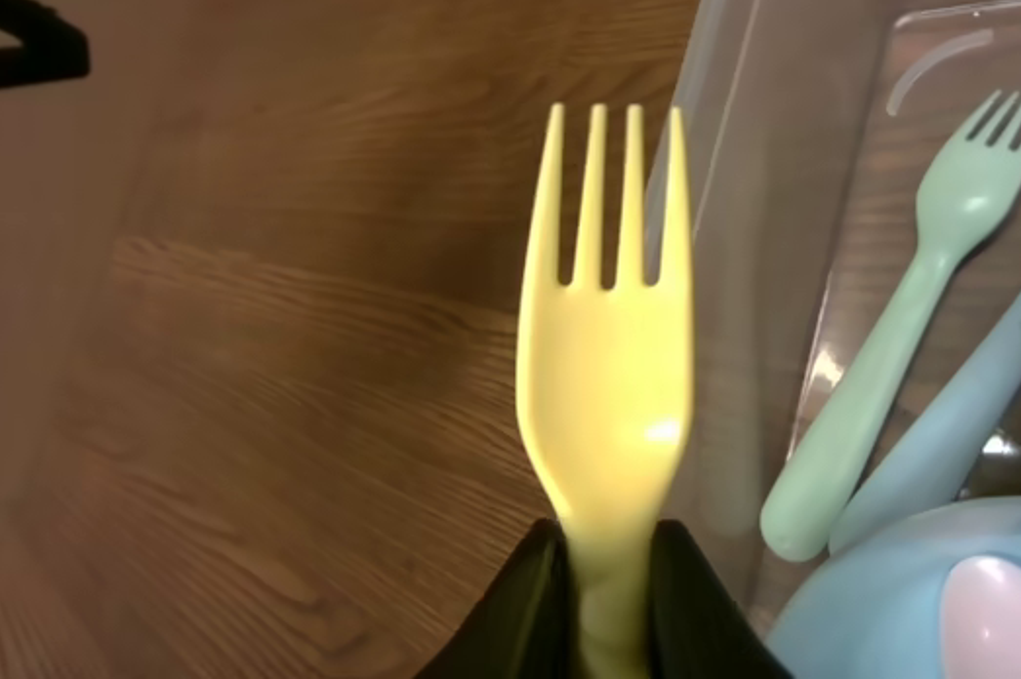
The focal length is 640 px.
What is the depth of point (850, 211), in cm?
22.0
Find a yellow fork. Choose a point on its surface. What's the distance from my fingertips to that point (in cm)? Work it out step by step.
Where the fingertips would meet: pixel (602, 557), depth ≈ 9.5 cm
Yellow fork: pixel (602, 336), depth ≈ 9.5 cm
Ahead = object depth − fingertip depth = 9.5 − 9.5 = 0.0 cm
Right of the fingertips ≈ 0.0 cm
Down from the fingertips ≈ -3.3 cm
Straight-line distance = √(ahead² + right² + down²) = √(0.0² + 0.0² + (-3.3)²) = 3.3 cm
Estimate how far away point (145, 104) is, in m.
0.65
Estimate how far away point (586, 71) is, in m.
0.31
